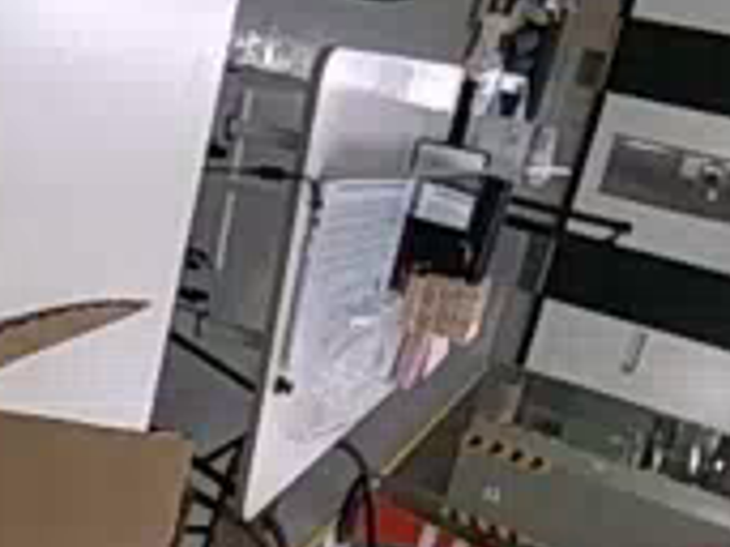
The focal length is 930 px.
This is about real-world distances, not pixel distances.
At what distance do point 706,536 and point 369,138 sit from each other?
7.604 meters

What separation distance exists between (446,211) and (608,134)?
9302 mm

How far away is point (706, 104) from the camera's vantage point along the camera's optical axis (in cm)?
998.3

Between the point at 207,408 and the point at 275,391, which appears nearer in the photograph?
the point at 275,391

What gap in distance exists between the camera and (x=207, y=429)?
3053 mm

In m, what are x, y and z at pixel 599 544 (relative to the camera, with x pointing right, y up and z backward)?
(2.025, -2.378, -8.140)

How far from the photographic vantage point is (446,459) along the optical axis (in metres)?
8.551

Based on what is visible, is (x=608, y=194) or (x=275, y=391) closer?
(x=275, y=391)

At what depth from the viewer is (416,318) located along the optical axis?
1.611m

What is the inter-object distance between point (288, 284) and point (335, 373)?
0.256 metres

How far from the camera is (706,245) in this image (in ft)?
33.309

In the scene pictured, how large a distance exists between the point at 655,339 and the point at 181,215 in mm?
10447

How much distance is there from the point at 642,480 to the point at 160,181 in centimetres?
843.0

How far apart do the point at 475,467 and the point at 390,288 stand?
7.212 m

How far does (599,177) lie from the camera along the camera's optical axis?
34.236ft

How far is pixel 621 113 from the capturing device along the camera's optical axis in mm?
10291

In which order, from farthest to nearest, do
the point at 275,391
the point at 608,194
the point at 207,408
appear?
the point at 608,194 → the point at 207,408 → the point at 275,391

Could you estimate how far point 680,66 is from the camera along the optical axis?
32.860 ft

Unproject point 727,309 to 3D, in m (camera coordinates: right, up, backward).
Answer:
(3.775, -0.411, -10.179)

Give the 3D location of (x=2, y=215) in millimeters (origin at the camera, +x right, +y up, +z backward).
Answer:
(-164, 26, -406)

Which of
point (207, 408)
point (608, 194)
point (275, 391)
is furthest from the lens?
point (608, 194)

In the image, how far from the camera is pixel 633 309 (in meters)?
10.492
